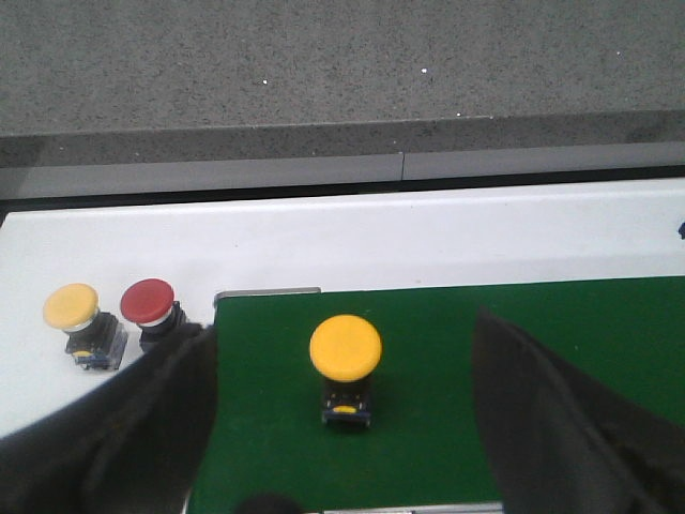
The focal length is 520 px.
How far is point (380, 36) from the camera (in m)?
0.579
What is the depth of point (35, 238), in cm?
52.7
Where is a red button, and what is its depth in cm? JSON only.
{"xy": [148, 299], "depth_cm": 38.5}
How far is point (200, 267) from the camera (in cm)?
49.8
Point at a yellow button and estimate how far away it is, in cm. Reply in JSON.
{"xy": [346, 348], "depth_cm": 29.0}
